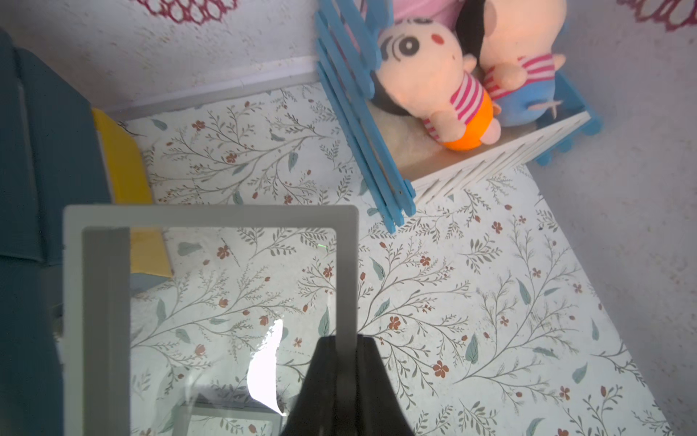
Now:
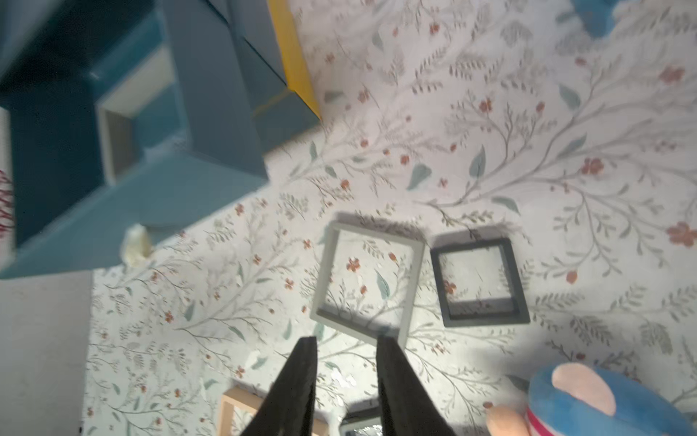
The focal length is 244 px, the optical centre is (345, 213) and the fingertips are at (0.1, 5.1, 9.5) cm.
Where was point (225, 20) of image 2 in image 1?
[34, 260]
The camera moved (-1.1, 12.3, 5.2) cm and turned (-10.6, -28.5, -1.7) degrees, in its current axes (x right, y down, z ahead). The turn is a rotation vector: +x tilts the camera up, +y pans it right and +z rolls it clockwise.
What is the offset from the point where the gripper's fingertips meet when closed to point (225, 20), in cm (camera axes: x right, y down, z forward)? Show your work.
Match in image 1: (34, 260)
Lens distortion: small, but non-square pixels can throw off triangulation
Depth by eye ≈ 18.7 cm
Right of the camera ≈ -9.3 cm
Down from the camera ≈ -13.8 cm
Offset = (right, down, depth) - fingertips = (-9.3, -13.8, 18.7) - (0.1, 5.1, 9.5) = (-9.4, -18.9, 9.2) cm
Would closing now pinch that exact spot? no
